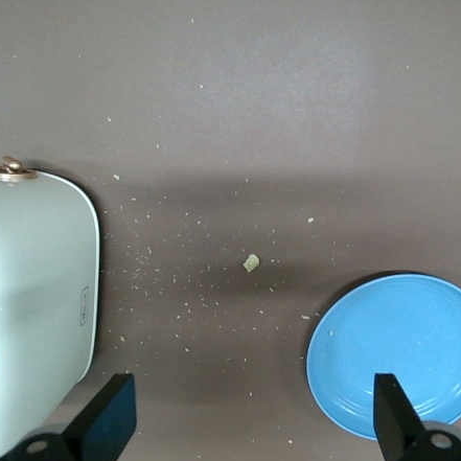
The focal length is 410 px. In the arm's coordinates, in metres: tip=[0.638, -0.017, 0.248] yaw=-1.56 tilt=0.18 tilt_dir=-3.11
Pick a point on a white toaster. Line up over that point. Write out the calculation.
White toaster: pixel (18, 307)
Where the gripper would land: (270, 224)
Gap right in the picture ≈ -0.171 m
Gap up in the picture ≈ -0.020 m
Picture right, in the arm's axes = (cos(yaw), sin(yaw)) = (cos(-1.56), sin(-1.56)) = (0.011, -1.000)
Picture up, in the arm's axes = (-sin(yaw), cos(yaw)) = (1.000, 0.011)
Move = gap right × picture right + gap up × picture up = -0.171 × (0.011, -1.000) + (-0.020) × (1.000, 0.011) = (-0.022, 0.171) m
Goal = tip + move = (0.638, -0.017) + (-0.022, 0.171) = (0.616, 0.154) m
Length of the move = √((-0.022)² + 0.171²) = 0.172 m
Lined up before moving (within 0.02 m)? 0.172 ≥ 0.02, so no
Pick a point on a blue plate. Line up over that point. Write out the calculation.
Blue plate: pixel (401, 351)
Where the gripper would land: (270, 224)
Gap right in the picture ≈ 0.140 m
Gap up in the picture ≈ -0.145 m
Picture right, in the arm's axes = (cos(yaw), sin(yaw)) = (cos(-1.56), sin(-1.56)) = (0.011, -1.000)
Picture up, in the arm's axes = (-sin(yaw), cos(yaw)) = (1.000, 0.011)
Move = gap right × picture right + gap up × picture up = 0.140 × (0.011, -1.000) + (-0.145) × (1.000, 0.011) = (-0.143, -0.142) m
Goal = tip + move = (0.638, -0.017) + (-0.143, -0.142) = (0.495, -0.159) m
Length of the move = √((-0.143)² + (-0.142)²) = 0.202 m
Lined up before moving (within 0.02 m)? 0.202 ≥ 0.02, so no
